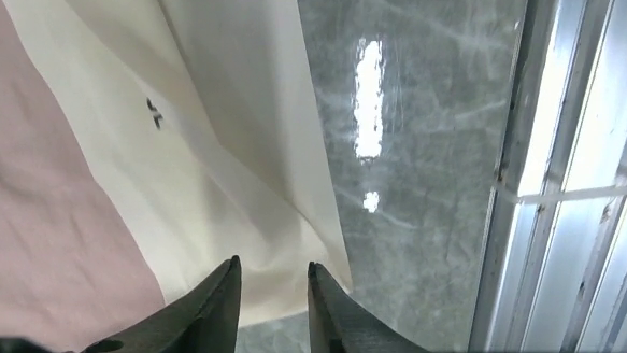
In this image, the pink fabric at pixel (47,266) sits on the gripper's left.
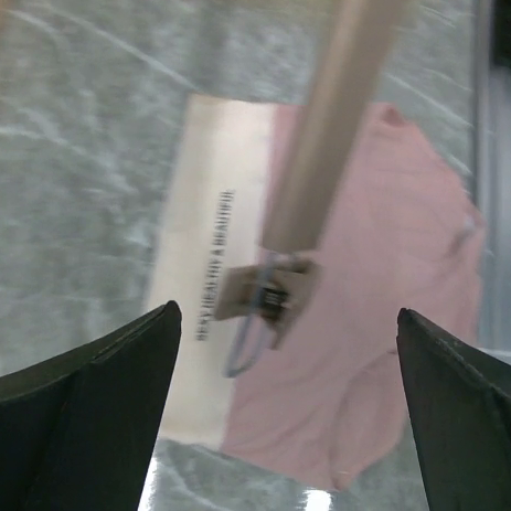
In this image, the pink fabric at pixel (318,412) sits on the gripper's right.
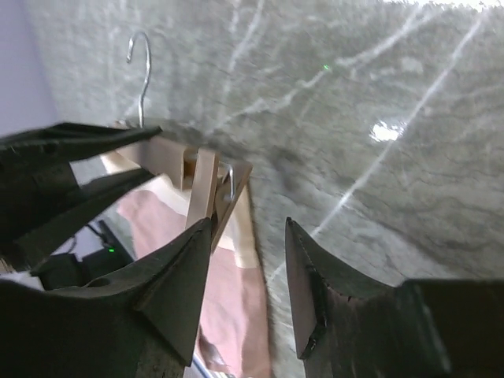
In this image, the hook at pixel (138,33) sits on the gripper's left.
